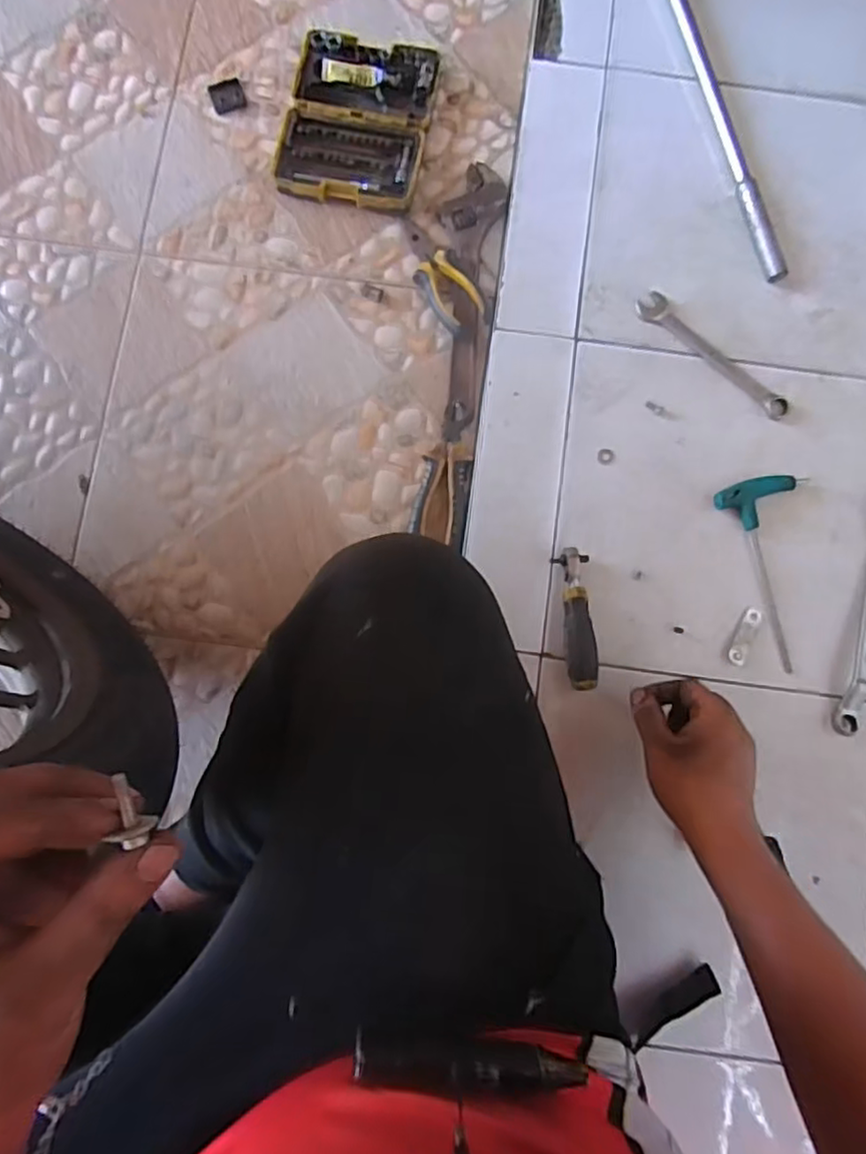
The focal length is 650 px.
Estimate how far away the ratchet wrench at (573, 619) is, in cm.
56.8
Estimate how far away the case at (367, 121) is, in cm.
71.2
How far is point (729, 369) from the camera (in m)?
0.613
